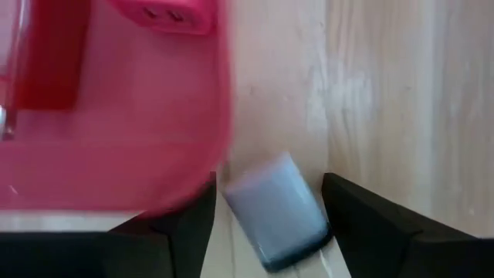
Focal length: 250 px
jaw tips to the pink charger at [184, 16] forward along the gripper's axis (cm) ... 1.0
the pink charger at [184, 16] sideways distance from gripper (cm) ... left 3.5
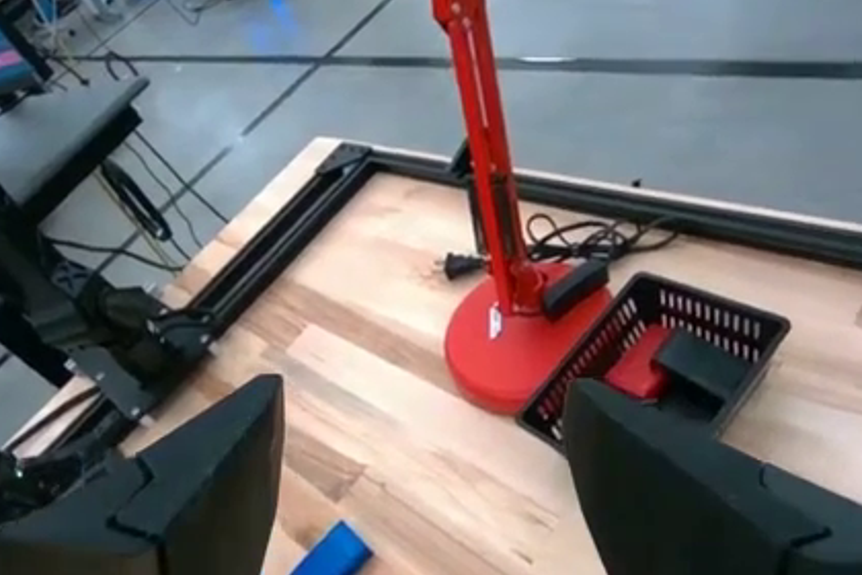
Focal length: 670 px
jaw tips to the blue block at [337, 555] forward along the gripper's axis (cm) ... 30.5
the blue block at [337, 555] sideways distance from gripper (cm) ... left 3.2
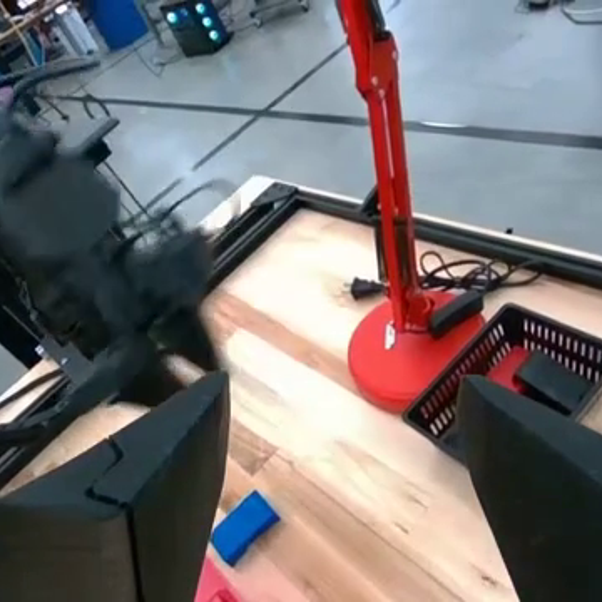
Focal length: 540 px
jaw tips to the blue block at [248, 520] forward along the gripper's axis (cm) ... 30.3
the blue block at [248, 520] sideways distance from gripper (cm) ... left 5.5
